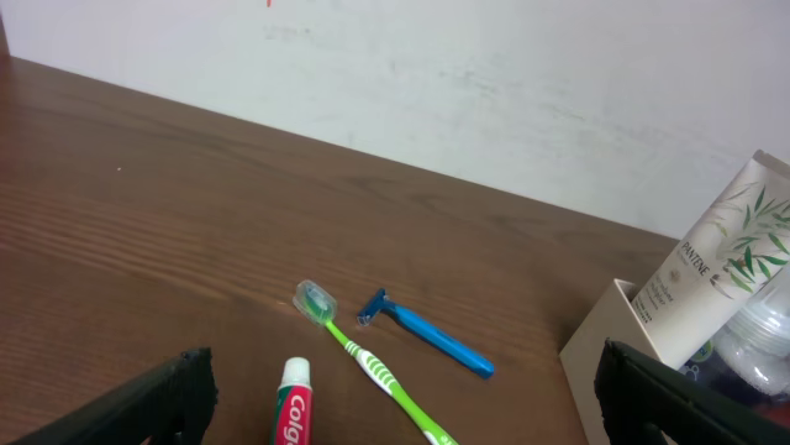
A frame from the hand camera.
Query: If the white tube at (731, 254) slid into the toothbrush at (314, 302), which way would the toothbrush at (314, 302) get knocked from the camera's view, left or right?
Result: Left.
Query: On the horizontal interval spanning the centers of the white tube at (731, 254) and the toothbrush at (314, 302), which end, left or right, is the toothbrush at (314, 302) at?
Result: Left.
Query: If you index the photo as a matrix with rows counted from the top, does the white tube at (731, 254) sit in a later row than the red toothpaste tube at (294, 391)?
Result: No.
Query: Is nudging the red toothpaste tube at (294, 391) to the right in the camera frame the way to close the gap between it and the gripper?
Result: Yes.
